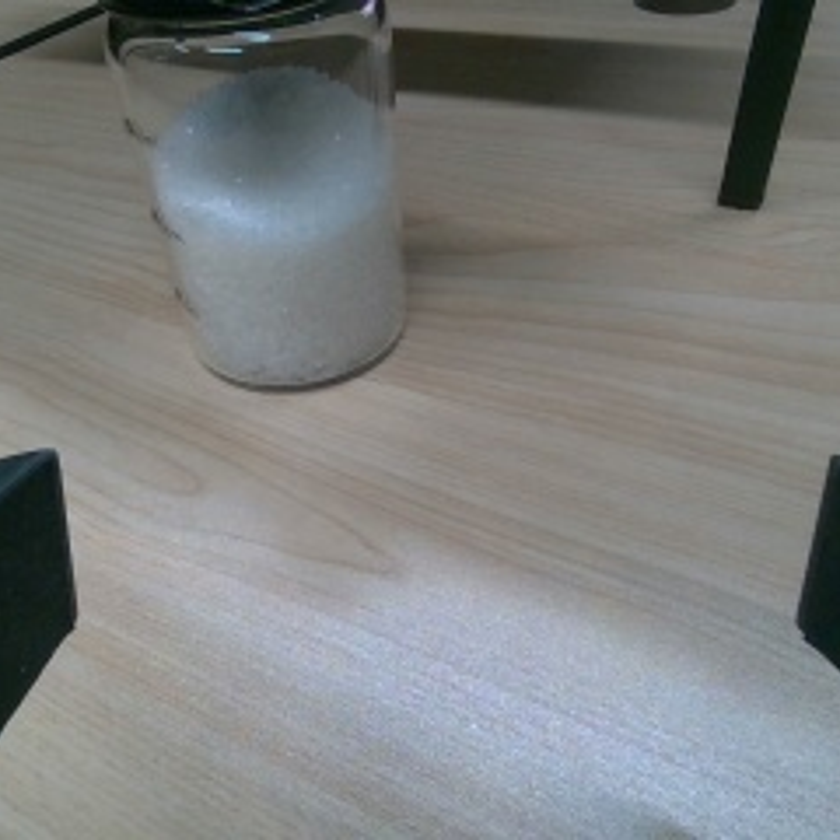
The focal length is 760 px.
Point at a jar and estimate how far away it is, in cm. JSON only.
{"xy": [257, 78], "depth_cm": 18.0}
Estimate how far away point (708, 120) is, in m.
0.35
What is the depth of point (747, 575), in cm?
17.8
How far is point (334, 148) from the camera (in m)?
0.20
